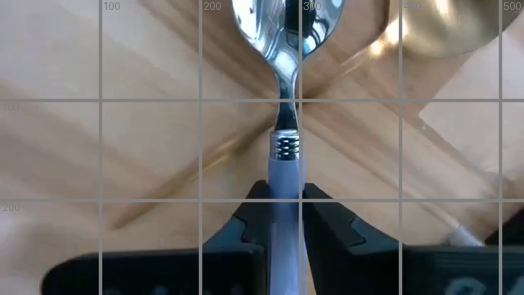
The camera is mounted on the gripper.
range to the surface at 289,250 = 9.5 cm.
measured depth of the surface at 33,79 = 9.3 cm.
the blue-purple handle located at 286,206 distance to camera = 9.4 cm.
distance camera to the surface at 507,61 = 10.7 cm.
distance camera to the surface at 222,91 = 10.1 cm.
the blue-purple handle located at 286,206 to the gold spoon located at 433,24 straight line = 8.7 cm.
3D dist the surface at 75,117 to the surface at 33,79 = 1.8 cm.
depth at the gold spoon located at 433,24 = 9.8 cm.
